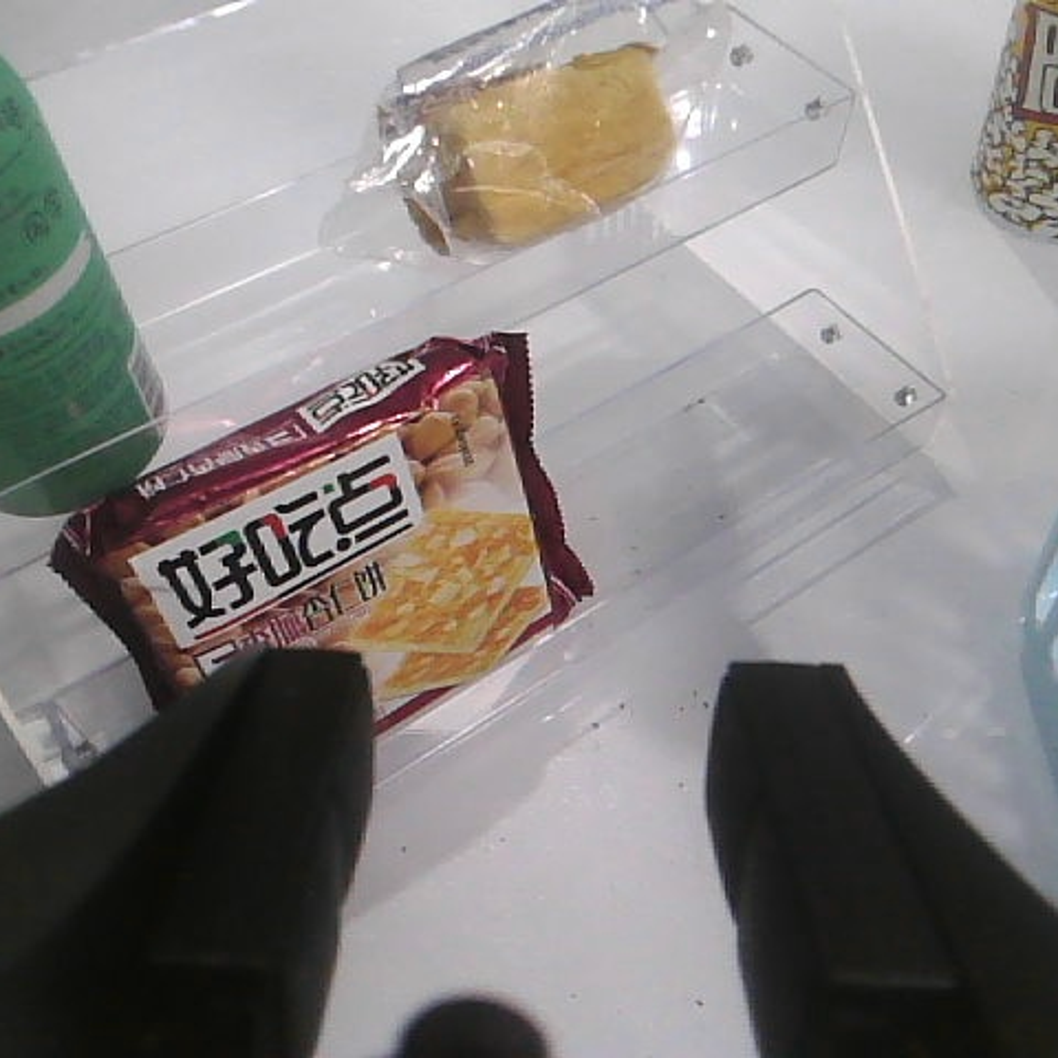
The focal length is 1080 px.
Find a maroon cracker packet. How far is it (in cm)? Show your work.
Position in the image: (382, 523)
Endpoints: (137, 662), (541, 469)
Apparent span = √((541 − 137)² + (662 − 469)²) = 448 px
Real span ≈ 13.6 cm
Distance = focal length × real span ÷ apparent span = 1080 × 13.6 ÷ 448 = 32.8 cm
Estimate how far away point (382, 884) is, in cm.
36.0
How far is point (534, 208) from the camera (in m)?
0.335
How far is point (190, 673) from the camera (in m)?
0.315
